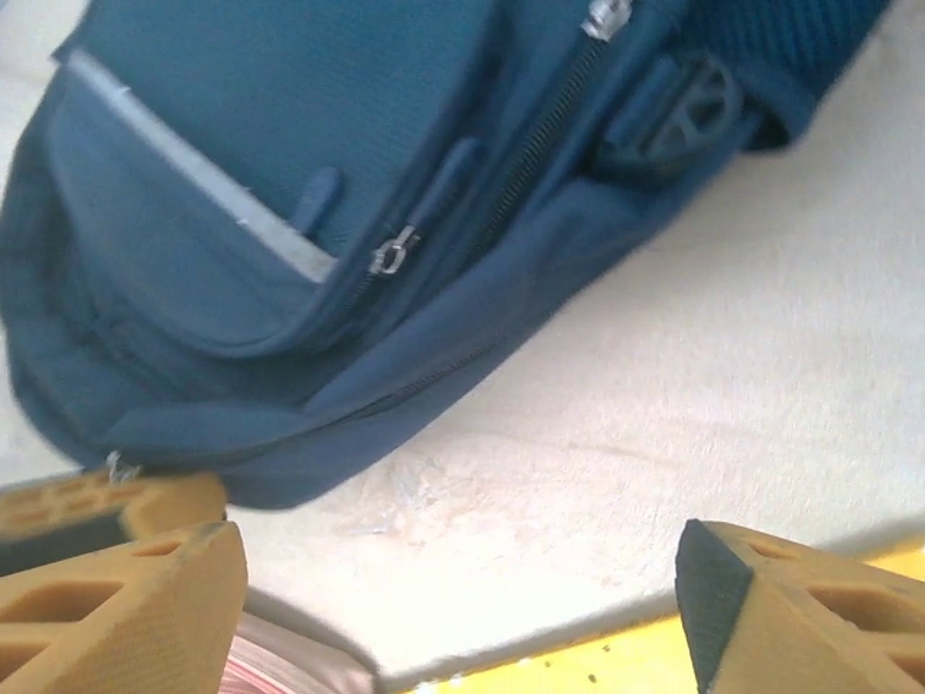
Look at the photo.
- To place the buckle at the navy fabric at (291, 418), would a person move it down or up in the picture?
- down
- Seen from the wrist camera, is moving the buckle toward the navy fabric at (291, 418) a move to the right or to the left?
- left
